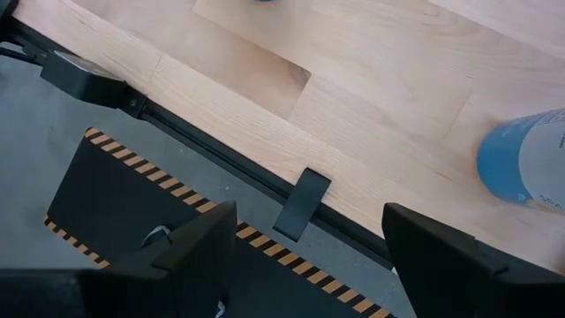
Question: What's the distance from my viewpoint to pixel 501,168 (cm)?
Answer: 18.6 cm

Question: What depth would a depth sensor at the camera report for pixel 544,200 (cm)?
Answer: 15.7 cm

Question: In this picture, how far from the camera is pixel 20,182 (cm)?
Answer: 135.3 cm

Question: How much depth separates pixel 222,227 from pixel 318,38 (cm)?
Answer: 16.1 cm

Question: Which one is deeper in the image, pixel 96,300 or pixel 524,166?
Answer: pixel 524,166

